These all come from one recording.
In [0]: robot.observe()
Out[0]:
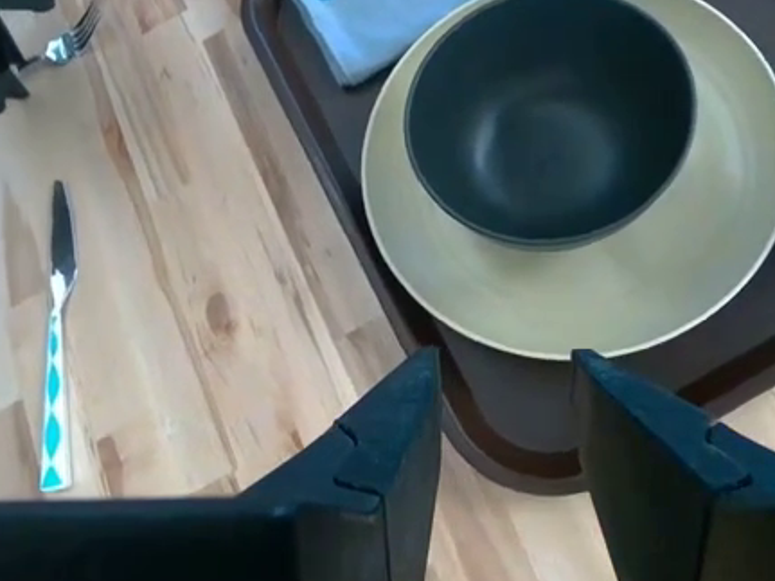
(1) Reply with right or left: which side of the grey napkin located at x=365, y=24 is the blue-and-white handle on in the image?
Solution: Left.
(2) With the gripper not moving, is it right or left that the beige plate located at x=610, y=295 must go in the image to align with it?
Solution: Left.
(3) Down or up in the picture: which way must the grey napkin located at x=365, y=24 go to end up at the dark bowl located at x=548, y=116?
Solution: Down.
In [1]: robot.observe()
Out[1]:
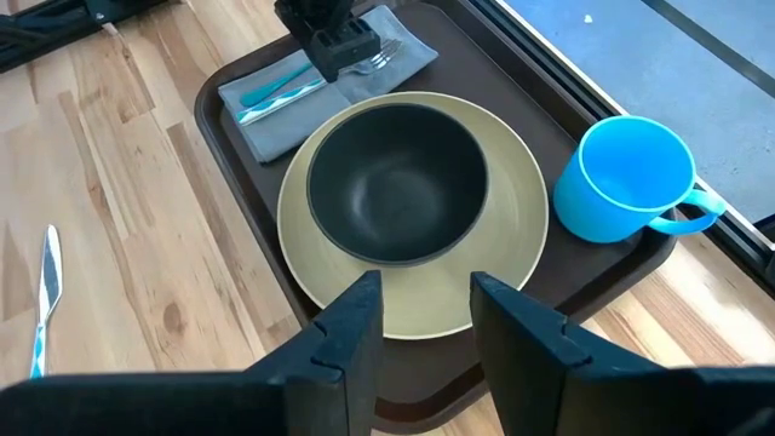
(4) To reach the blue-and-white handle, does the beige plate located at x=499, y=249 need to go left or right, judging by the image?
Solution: Left.
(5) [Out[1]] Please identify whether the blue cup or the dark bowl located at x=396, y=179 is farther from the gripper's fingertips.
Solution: The blue cup.
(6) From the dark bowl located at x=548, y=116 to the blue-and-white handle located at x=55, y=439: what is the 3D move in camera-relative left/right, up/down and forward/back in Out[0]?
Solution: Left by 33.2 centimetres, down by 21.0 centimetres, forward by 3.5 centimetres.
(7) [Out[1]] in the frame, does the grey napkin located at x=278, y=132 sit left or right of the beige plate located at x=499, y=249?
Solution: Left.
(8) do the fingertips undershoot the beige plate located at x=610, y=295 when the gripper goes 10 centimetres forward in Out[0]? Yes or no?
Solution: Yes.
